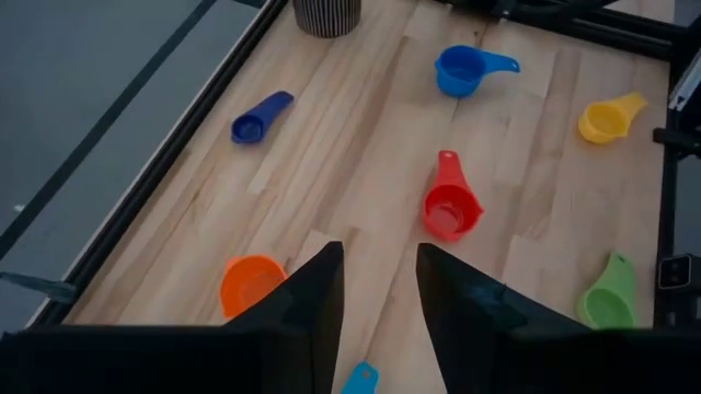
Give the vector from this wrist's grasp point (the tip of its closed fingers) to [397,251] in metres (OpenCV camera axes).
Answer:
(0.052, 0.053, 0.394)

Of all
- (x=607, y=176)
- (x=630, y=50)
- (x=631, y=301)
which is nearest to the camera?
(x=631, y=301)

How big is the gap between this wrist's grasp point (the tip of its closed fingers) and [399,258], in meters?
0.40

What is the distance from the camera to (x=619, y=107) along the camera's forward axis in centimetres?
55.8

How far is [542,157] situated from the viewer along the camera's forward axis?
564 mm

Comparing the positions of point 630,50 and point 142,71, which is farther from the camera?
point 142,71

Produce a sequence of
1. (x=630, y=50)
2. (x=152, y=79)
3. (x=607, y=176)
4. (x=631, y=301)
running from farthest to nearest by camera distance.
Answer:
1. (x=152, y=79)
2. (x=630, y=50)
3. (x=607, y=176)
4. (x=631, y=301)

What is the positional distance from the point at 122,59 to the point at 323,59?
1693 millimetres

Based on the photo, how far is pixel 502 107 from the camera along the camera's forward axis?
1.983 feet

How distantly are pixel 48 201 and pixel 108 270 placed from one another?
1379 mm

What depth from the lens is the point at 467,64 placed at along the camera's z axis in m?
0.59

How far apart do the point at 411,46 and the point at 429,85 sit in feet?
0.32

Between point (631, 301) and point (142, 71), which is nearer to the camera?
point (631, 301)

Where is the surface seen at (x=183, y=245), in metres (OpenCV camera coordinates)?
(-0.244, 0.065, 0.509)

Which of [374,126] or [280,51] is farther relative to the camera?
[280,51]

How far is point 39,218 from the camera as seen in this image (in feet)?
4.79

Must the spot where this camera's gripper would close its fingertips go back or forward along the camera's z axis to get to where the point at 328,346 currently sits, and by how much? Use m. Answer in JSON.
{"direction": "back", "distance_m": 0.031}

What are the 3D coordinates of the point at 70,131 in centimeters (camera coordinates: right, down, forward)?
(-131.7, -32.1, 163.5)

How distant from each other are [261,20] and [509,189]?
0.55 metres

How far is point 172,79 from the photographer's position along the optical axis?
1.75 meters

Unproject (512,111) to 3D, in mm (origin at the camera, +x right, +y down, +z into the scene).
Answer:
(271, -153, 601)

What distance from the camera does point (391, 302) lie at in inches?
18.70

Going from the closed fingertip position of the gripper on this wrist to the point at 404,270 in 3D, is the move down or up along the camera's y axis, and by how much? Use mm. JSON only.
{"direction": "down", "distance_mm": 78}

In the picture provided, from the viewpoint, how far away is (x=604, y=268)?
0.49 m

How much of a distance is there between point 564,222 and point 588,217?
0.128 feet

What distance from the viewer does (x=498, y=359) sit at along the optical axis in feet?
0.20

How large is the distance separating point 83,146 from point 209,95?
1.41 meters
